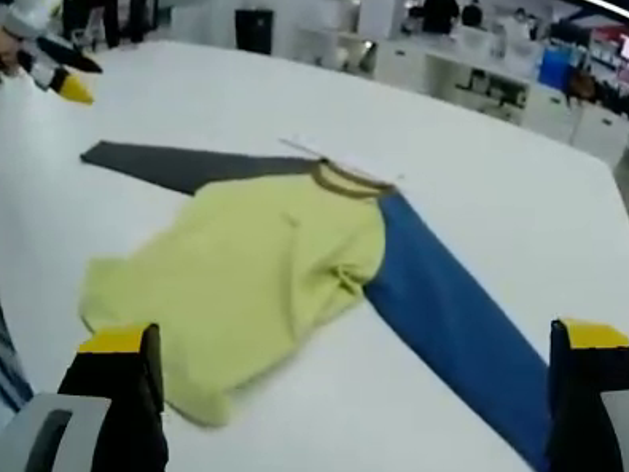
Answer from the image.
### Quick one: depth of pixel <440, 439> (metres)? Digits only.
0.230

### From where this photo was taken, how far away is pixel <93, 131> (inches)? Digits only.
24.8

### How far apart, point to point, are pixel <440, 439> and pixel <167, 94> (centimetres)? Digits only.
97.0

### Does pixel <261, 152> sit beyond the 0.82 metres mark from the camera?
nope

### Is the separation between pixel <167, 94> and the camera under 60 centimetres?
nope

